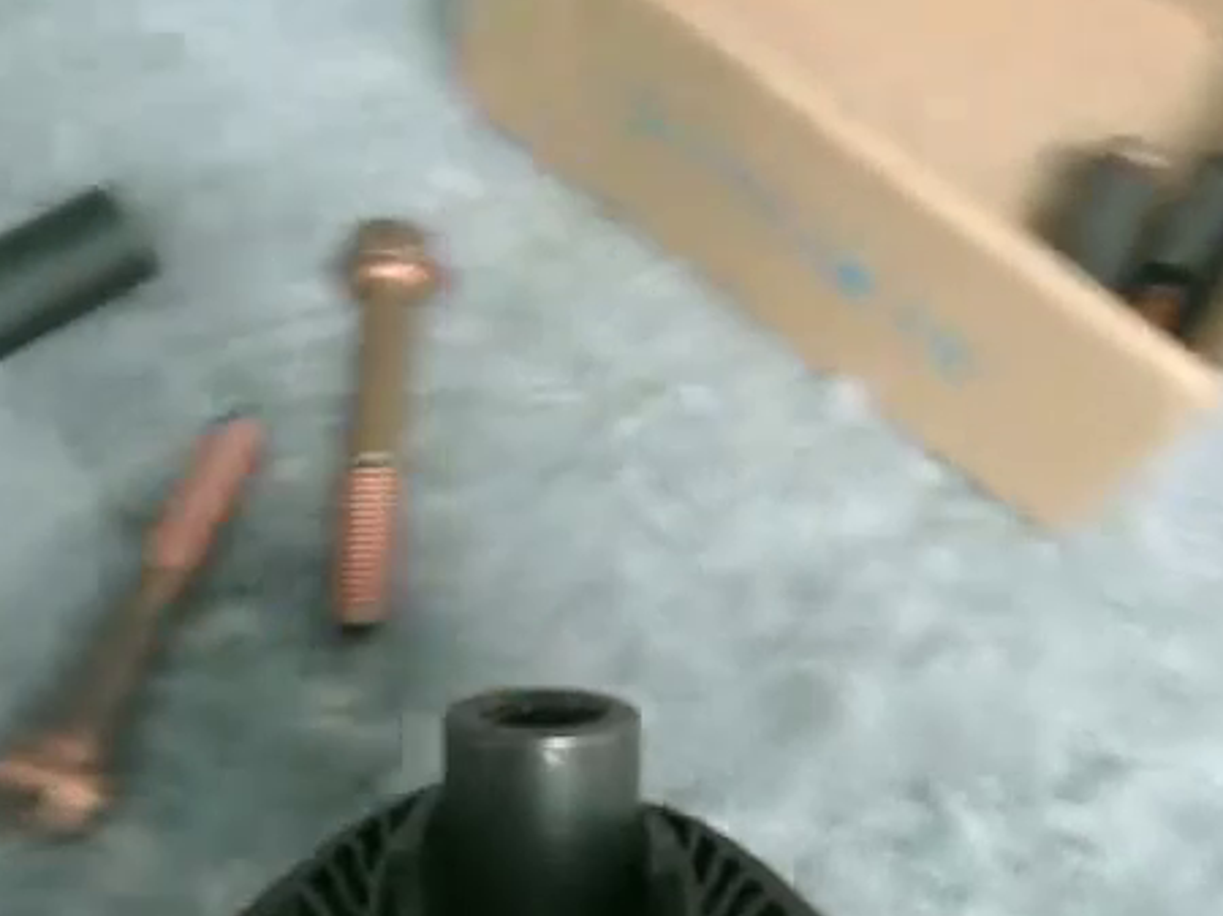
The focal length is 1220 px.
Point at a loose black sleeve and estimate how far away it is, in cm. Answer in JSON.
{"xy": [42, 270], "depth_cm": 20.8}
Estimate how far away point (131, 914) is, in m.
0.184
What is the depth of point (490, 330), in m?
0.235
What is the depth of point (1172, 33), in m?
0.296
